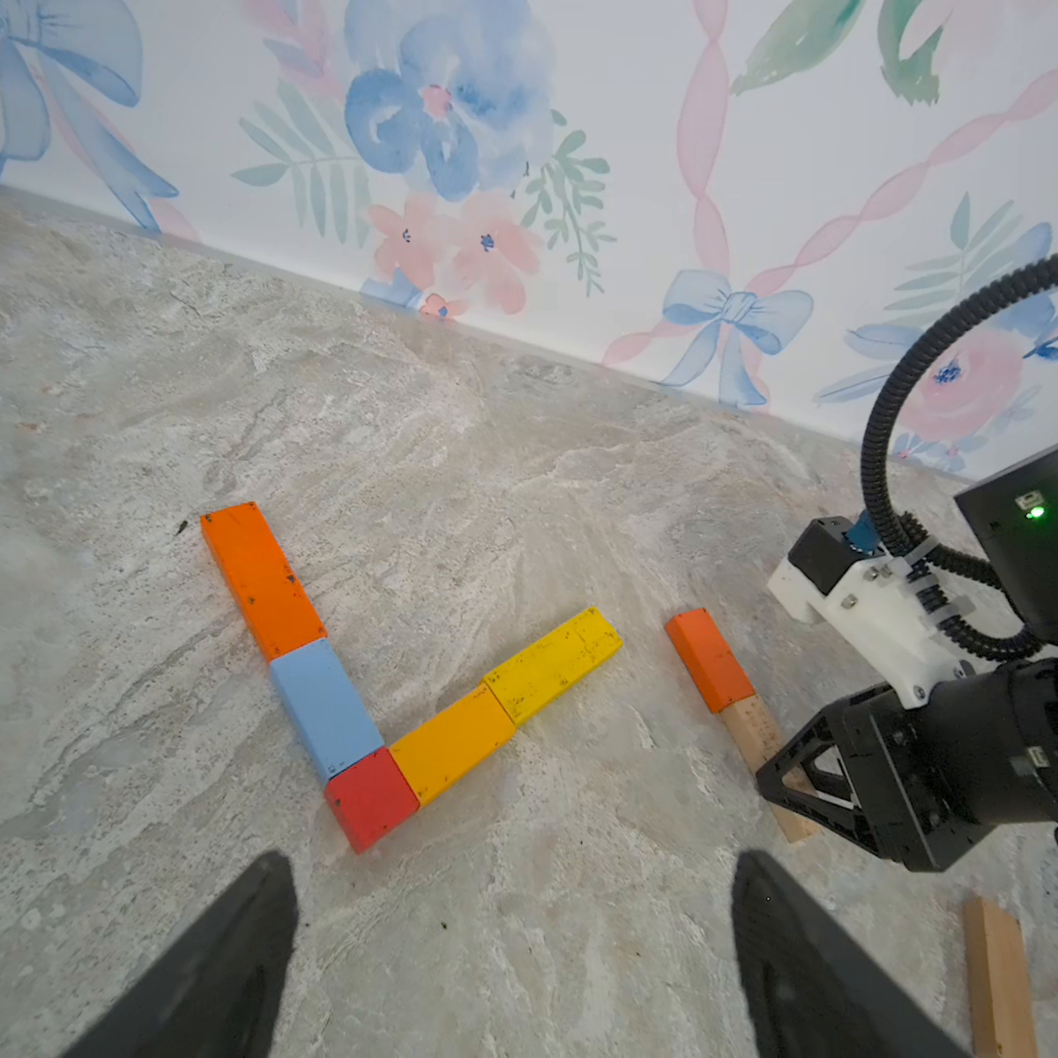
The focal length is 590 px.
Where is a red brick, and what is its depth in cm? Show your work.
Pixel: (374, 802)
Edge pixels: (351, 767), (389, 830)
Span in pixels = sqrt((389 - 351)^2 + (830 - 767)^2) = 74 px
Real span: about 3.0 cm
Depth = focal length * real span / span in pixels = 590 * 3.0 / 74 = 23.9 cm
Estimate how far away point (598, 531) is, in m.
0.426
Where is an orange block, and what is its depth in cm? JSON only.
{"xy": [286, 626], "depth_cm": 29.2}
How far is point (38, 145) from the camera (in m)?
0.435
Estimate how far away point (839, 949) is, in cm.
7.1
